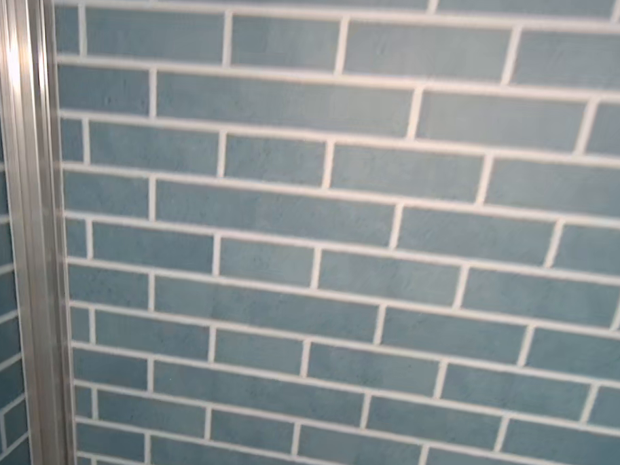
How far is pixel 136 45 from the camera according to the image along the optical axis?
397mm

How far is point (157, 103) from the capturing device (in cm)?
40.2

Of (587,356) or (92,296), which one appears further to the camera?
(92,296)

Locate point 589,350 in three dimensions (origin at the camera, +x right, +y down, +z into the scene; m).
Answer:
(0.234, 0.096, 0.400)

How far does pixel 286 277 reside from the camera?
41.2 cm

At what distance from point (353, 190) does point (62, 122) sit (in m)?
0.26

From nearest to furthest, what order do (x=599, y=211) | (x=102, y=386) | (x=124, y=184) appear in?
(x=599, y=211), (x=124, y=184), (x=102, y=386)

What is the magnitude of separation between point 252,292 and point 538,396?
270mm

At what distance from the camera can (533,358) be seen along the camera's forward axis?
0.40 metres

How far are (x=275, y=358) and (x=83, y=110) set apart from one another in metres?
0.27

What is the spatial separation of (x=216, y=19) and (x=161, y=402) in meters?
0.33

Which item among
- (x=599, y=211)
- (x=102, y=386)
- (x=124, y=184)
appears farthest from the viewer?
(x=102, y=386)

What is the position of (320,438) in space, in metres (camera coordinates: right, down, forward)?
(0.010, 0.191, 0.429)

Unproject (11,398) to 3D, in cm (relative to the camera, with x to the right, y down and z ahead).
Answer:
(-29.1, 14.8, 39.7)

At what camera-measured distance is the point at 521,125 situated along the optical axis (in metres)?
0.38

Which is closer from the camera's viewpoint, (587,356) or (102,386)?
(587,356)

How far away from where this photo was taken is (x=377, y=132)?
39.1 centimetres

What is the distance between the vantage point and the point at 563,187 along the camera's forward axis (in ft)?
1.26

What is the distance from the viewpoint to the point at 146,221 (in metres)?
0.42

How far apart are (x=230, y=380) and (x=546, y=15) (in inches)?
14.61

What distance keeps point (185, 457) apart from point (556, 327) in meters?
0.37

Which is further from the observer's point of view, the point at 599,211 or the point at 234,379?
the point at 234,379

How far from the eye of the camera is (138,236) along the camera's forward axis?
42.0cm
